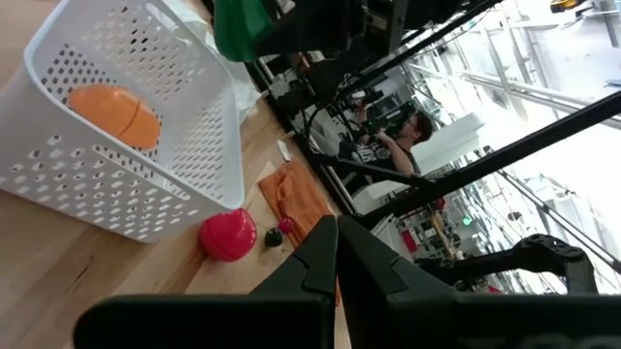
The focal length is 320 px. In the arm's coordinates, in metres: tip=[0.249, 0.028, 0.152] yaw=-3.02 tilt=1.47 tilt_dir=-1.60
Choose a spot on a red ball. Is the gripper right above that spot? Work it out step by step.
Red ball: pixel (227, 234)
Going straight down, the gripper lands: below the picture
Error right in the picture ≈ 0.053 m
Error up in the picture ≈ 0.143 m
Picture right, in the arm's axes = (cos(yaw), sin(yaw)) = (cos(-3.02), sin(-3.02)) = (-0.993, -0.121)
Picture up, in the arm's axes = (-sin(yaw), cos(yaw)) = (0.121, -0.993)
Move = error right × picture right + error up × picture up = 0.053 × (-0.993, -0.121) + 0.143 × (0.121, -0.993) = (-0.035, -0.148) m
Target = tip + move = (0.249, 0.028) + (-0.035, -0.148) = (0.214, -0.120) m
Length of the move = √((-0.035)² + (-0.148)²) = 0.152 m
Lined up (within 0.02 m)? 0.152 ≥ 0.02, so no
